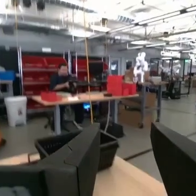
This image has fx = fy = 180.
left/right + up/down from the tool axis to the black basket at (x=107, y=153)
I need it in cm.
Slide 1.2cm to the left and 18.4cm down.
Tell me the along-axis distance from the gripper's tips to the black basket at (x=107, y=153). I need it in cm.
Around 21.3cm forward.
